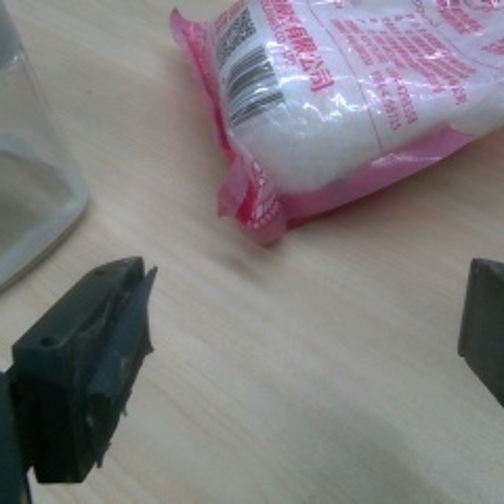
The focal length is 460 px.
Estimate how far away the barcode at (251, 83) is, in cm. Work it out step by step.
Real size ≈ 1.9 cm
Edges: (227, 96), (274, 72)
Apparent size = √((274 - 227)² + (96 - 72)²) = 53 px
Depth = focal length · real size / apparent size = 460 · 1.9 / 53 = 16.5 cm
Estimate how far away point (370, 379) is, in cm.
13.8
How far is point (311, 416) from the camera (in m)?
0.132
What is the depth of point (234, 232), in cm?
17.5
